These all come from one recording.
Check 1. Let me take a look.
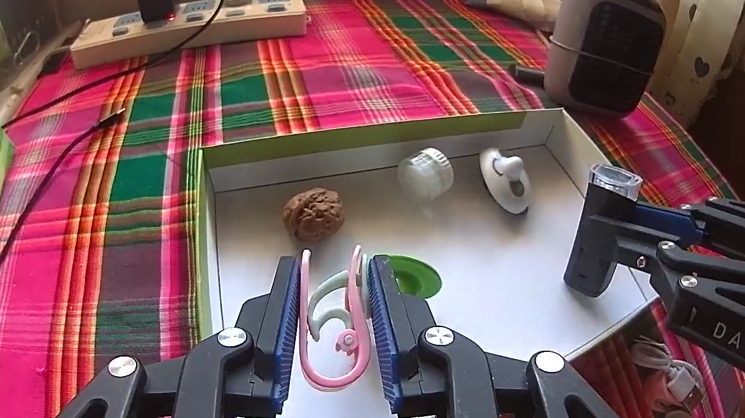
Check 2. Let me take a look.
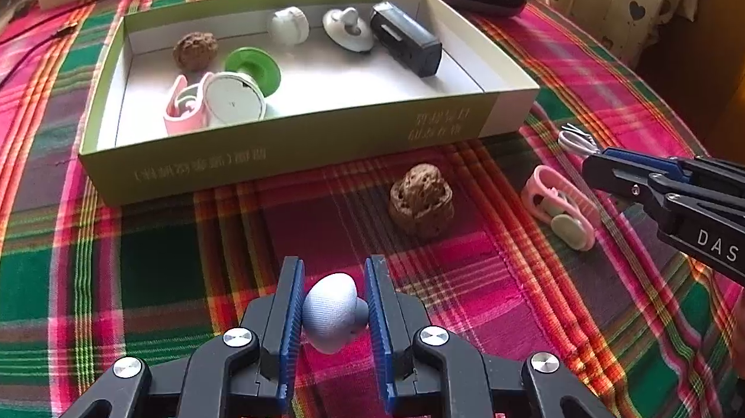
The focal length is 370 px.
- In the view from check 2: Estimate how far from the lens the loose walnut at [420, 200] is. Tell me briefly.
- Roughly 13.9 centimetres.
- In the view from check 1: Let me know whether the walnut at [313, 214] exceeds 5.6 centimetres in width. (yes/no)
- No
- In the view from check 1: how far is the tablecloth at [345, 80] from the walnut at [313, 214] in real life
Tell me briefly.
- They're about 15.4 centimetres apart.
